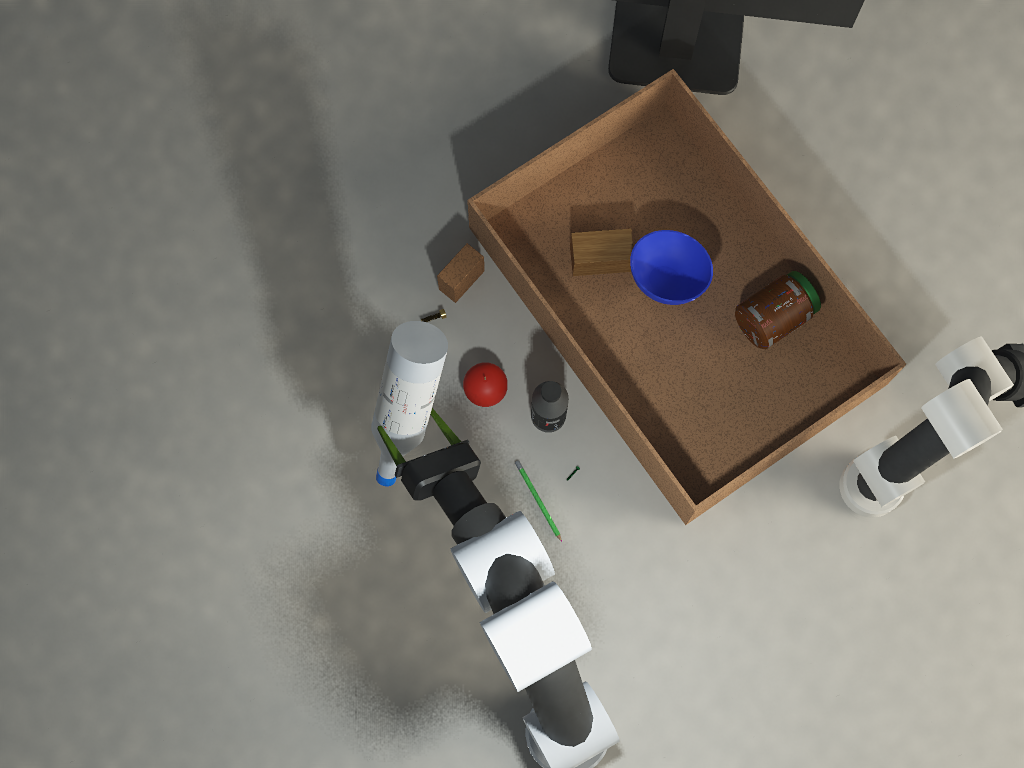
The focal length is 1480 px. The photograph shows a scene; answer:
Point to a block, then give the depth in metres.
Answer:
[601,252], 2.354 metres

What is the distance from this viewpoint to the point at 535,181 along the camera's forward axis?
2415 mm

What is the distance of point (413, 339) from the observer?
6.402ft

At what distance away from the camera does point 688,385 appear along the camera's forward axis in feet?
7.741

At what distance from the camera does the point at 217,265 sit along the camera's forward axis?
95.01 inches

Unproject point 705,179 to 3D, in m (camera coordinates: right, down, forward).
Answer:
(0.321, -0.339, 2.453)

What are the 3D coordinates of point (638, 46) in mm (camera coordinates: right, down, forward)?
(215, -573, 2509)

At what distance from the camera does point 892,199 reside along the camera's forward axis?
2.448 meters

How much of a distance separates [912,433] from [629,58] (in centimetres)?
83.9

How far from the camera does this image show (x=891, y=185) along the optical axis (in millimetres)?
2455

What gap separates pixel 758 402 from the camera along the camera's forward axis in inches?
92.61

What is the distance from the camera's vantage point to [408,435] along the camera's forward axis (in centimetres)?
204.0

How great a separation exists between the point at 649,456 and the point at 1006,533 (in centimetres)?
57.7

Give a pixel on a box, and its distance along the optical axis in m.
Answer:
(461,273), 2.337 m

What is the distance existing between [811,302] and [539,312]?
42.8 centimetres

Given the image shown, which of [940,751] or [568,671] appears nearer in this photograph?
[568,671]

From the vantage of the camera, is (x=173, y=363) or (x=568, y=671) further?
(x=173, y=363)

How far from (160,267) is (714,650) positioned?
1.076 metres
